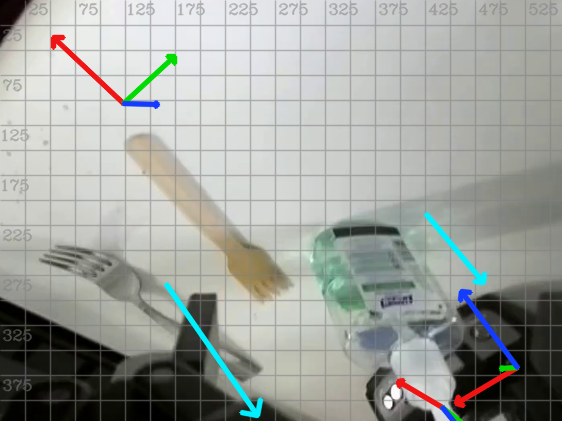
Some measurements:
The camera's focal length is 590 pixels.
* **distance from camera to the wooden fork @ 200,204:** 38 cm
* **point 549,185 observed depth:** 42 cm
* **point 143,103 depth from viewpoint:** 34 cm
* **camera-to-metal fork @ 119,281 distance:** 40 cm
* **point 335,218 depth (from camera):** 40 cm
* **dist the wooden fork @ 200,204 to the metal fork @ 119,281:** 8 cm
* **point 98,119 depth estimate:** 34 cm
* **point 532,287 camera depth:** 48 cm
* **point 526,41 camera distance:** 36 cm
